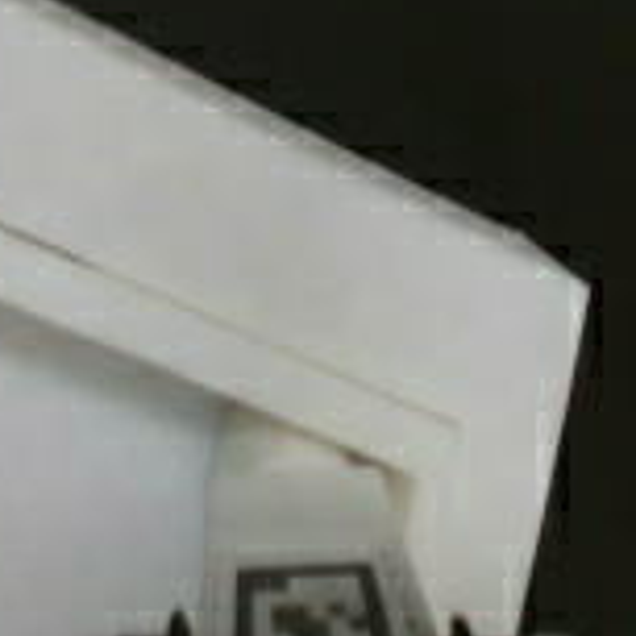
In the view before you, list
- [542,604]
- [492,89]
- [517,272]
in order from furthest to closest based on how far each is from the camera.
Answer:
[542,604] > [492,89] > [517,272]

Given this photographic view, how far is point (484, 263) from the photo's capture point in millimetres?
121

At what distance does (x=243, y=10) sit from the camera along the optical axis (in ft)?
0.443

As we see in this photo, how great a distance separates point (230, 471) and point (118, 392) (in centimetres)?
3.2

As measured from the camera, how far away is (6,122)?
10.3cm

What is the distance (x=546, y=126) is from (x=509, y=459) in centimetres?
4.7

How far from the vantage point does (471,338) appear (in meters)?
0.123

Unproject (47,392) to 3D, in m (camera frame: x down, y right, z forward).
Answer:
(0.009, -0.058, 0.138)

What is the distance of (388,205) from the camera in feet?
0.382

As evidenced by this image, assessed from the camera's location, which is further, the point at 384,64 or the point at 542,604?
the point at 542,604

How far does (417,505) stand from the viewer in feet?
0.415

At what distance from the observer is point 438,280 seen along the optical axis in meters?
0.120

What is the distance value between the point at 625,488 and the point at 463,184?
0.205ft

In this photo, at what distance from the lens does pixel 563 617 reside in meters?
0.171

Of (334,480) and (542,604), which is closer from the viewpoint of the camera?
(334,480)

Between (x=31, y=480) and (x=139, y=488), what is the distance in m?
0.023

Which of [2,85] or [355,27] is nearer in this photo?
[2,85]

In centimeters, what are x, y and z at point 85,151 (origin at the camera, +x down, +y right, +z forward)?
(-1.5, -3.8, 10.6)

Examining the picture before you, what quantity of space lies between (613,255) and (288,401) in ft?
0.276

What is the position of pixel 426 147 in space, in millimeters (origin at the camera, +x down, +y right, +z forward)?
(-21, 24, 146)

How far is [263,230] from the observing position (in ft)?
0.372

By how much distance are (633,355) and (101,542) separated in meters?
0.127

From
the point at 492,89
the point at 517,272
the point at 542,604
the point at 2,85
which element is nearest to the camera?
the point at 2,85
